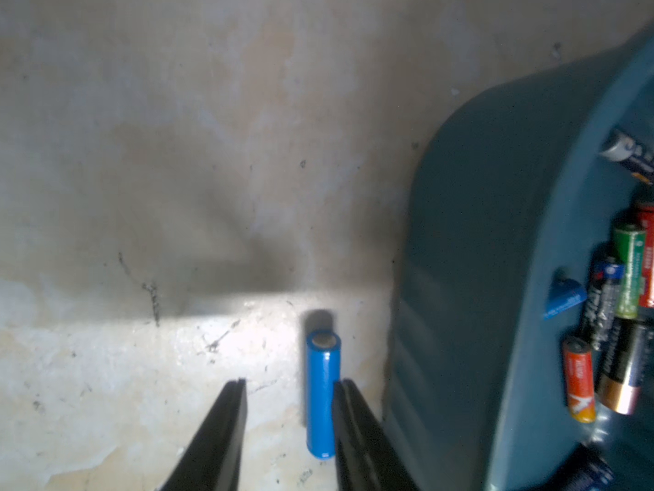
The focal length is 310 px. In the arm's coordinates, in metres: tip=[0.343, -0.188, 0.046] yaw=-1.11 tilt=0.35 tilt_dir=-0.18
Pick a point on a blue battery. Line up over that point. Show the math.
Blue battery: at (319, 391)
Going straight down, the gripper lands at: (283, 337)
Error right in the image ≈ 0.012 m
Error up in the image ≈ -0.016 m
Image right, in the arm's axes = (cos(yaw), sin(yaw)) = (cos(-1.11), sin(-1.11)) = (0.445, -0.896)
Image up, in the arm's axes = (-sin(yaw), cos(yaw)) = (0.896, 0.445)
Move = error right × image right + error up × image up = 0.012 × (0.445, -0.896) + (-0.016) × (0.896, 0.445) = (-0.009, -0.018) m
Goal = tip + move = (0.343, -0.188) + (-0.009, -0.018) = (0.334, -0.206) m
Length of the move = √((-0.009)² + (-0.018)²) = 0.02012 m
Already lined up (within 0.02 m)? 0.02012 ≥ 0.02, so no
